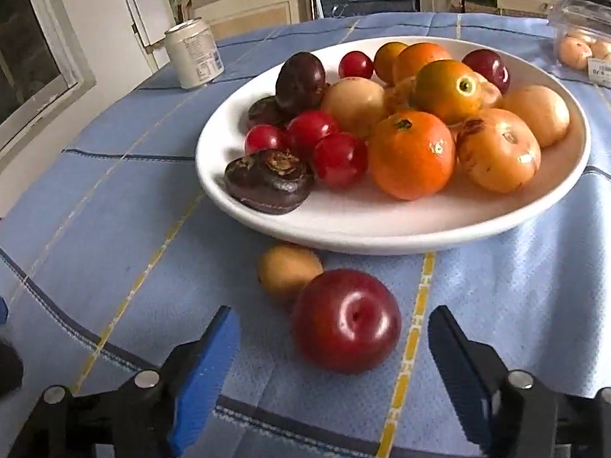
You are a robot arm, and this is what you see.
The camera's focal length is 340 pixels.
Out of the small brown fruit and the dark red plum, which one is the farther away?
small brown fruit
how wide would u say the dark red plum is
In inches, please.
1.5
